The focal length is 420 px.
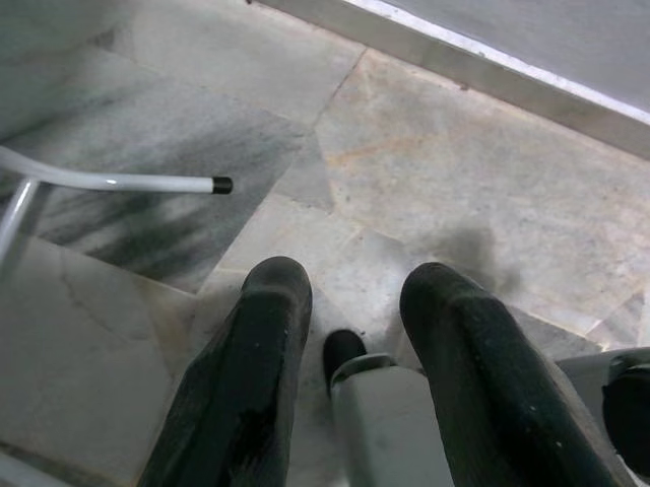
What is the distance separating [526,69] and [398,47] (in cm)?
19.9

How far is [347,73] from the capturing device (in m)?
0.683

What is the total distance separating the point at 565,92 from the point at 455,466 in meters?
0.706

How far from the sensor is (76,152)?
2.125 feet

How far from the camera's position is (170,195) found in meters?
0.647

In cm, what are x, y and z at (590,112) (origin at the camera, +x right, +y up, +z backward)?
(41.1, 21.4, -64.5)

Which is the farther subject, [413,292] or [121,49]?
[121,49]

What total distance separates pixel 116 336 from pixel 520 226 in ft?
2.180

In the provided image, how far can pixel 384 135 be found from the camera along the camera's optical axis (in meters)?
0.678

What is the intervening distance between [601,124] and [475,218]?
0.253 meters

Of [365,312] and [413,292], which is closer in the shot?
[413,292]

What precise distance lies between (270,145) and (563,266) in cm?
52.0

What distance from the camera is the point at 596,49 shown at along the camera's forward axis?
541 mm

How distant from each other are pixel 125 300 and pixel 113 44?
421mm

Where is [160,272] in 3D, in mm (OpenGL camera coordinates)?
(-260, -39, -635)

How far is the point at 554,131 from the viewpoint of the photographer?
2.296 ft

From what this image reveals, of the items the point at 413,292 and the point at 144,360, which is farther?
the point at 144,360

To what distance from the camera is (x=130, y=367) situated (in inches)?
24.48

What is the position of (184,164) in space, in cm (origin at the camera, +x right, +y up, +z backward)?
(-23.1, 13.1, -65.4)

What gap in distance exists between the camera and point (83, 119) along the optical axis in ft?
2.150

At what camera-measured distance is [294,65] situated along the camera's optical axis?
679 mm
